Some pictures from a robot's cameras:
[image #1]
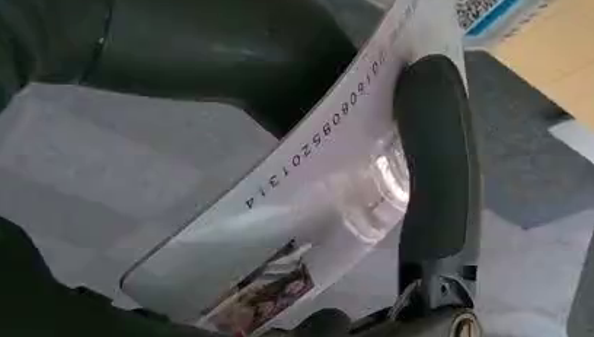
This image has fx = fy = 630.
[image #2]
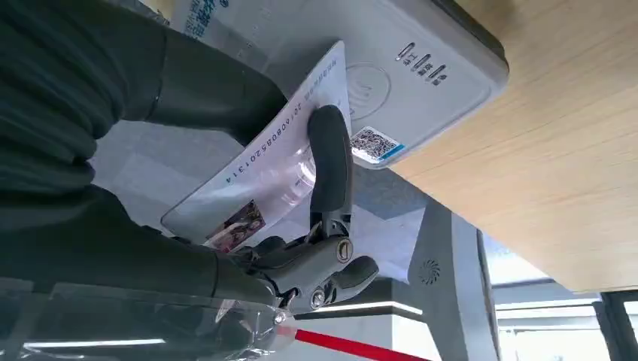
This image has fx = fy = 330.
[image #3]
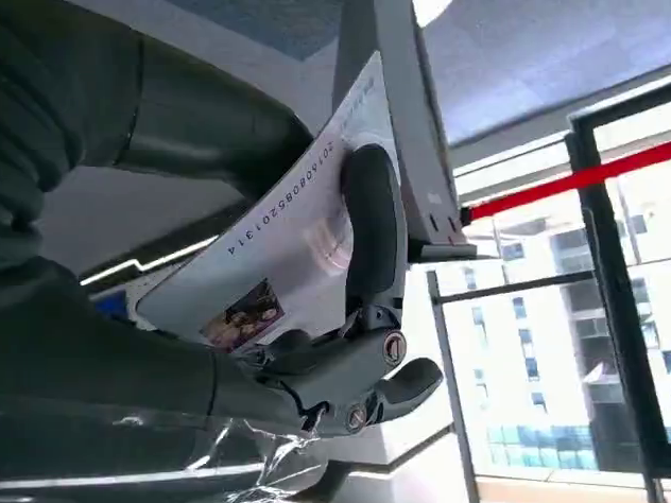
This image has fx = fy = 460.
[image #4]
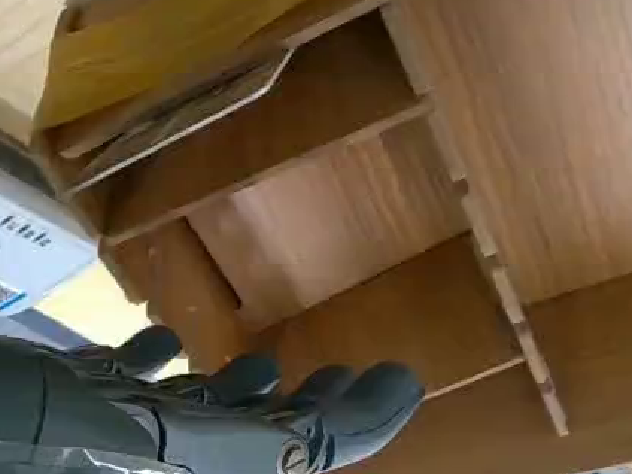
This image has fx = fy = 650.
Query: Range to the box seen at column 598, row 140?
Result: Around 0.21 meters
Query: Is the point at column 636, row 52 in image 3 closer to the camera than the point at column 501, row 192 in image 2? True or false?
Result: False
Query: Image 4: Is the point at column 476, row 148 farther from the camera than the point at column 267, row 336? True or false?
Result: False
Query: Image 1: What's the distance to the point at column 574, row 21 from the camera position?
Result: Around 0.21 meters
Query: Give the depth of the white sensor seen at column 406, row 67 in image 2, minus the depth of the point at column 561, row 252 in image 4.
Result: -0.12 meters
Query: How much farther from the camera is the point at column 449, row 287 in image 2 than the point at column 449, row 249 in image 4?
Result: 0.89 meters
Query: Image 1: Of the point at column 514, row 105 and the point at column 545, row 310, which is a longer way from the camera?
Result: The point at column 545, row 310
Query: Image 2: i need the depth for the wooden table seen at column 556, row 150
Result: Around 0.19 meters
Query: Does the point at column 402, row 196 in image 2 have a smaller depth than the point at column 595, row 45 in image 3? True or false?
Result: True
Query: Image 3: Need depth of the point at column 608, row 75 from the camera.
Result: Around 2.69 meters
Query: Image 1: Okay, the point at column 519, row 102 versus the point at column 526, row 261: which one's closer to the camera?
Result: The point at column 519, row 102
